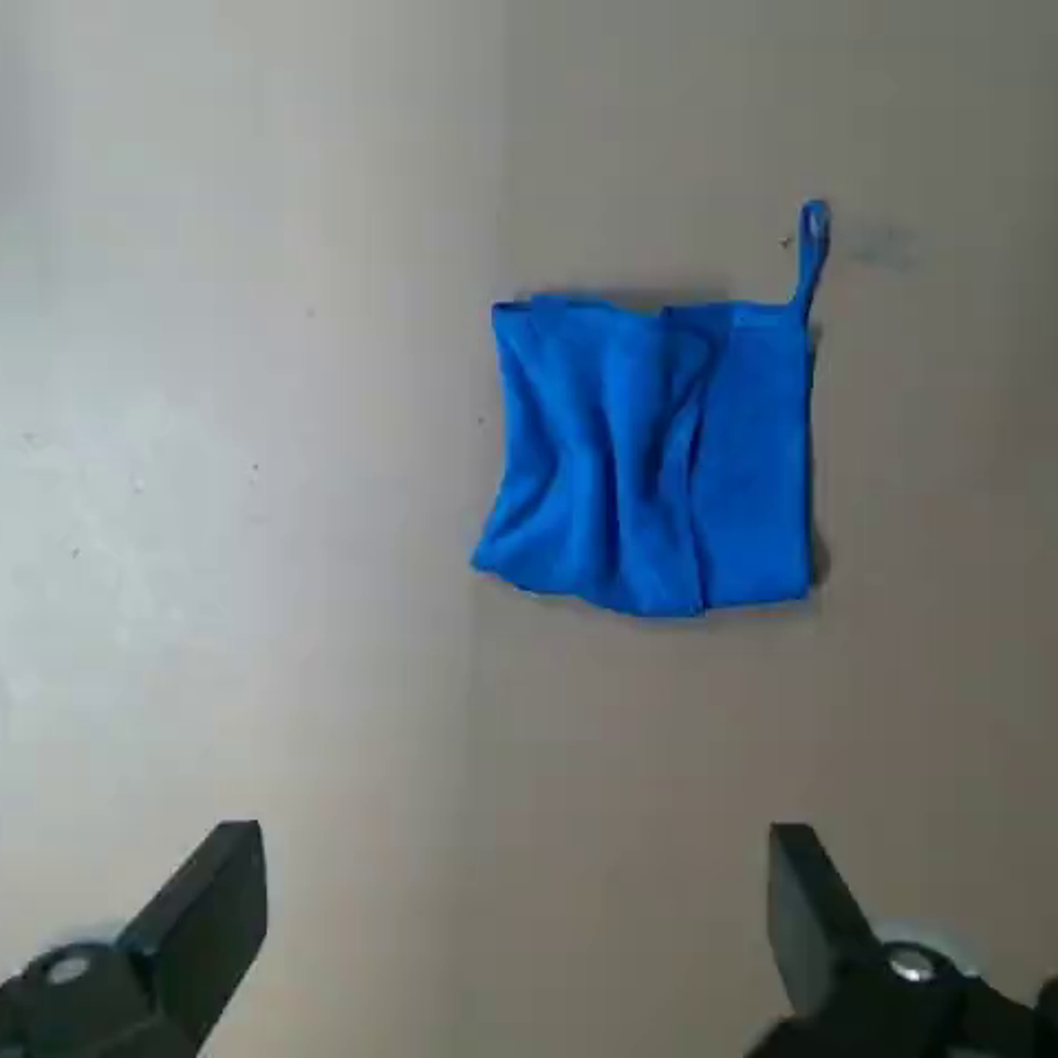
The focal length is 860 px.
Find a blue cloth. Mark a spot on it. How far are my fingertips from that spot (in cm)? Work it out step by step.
Where the fingertips would meet: at (522, 831), depth ≈ 15.6 cm
Blue cloth: at (657, 474), depth ≈ 40.3 cm
Forward = object depth - fingertip depth = 40.3 - 15.6 = 24.7 cm
Right of the fingertips ≈ 5.0 cm
Down from the fingertips ≈ -8.2 cm
Distance = √(forward² + right² + down²) = √(24.7² + 5.0² + (-8.2)²) = 26.5 cm
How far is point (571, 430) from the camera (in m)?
0.39
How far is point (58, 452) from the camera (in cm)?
42.6
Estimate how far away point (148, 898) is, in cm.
48.9
